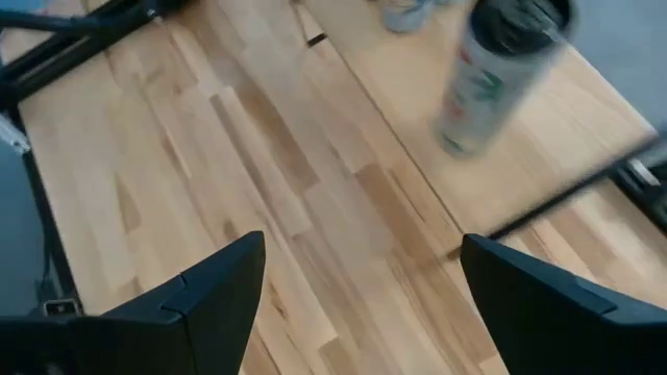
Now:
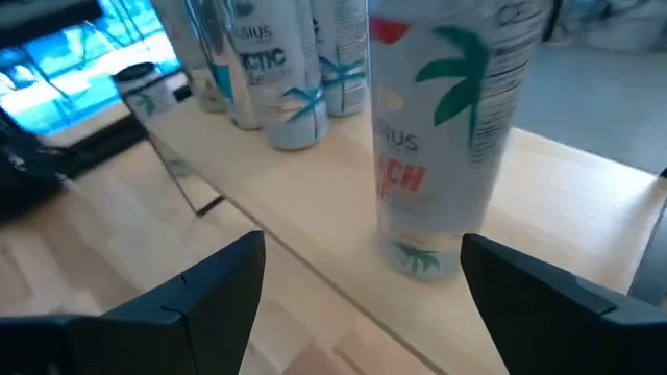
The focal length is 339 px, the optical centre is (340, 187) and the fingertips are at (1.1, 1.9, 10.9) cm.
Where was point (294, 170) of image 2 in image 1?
[394, 50]
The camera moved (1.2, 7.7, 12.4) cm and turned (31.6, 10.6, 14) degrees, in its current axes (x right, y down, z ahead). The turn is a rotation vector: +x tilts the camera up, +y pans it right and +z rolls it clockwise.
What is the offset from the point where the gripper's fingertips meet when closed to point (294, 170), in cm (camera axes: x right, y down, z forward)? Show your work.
Same point in image 1: (394, 50)
Lens distortion: small
With the camera's turn undone = (394, 50) rotated by (-31.6, -10.6, -14) degrees = (319, 243)
Disparity in y = 243 − 170 = 73 px
Pixels from centre = 243 − 187 = 56 px
Depth = (focal length × move down − pixels from centre × move ahead) ÷ disparity = (339 × 7.7 − 56 × 12.4) ÷ 73 = (2610.3 − 694.4) ÷ 73 = 1915.9 ÷ 73 = 26.2 cm
Right of the camera = (x − centre x) × depth ÷ focal length = (294 − 340) × 26.2 ÷ 339 = -3.6 cm
Down from the camera = (y − centre y) × depth ÷ focal length = (170 − 187) × 26.2 ÷ 339 = -1.3 cm
From the fingertips = (right, down, depth) − fingertips = (-3.6, -1.3, 26.2) − (1.1, 1.9, 10.9) = (-4.7, -3.2, 15.3) cm
Between the fingers? no
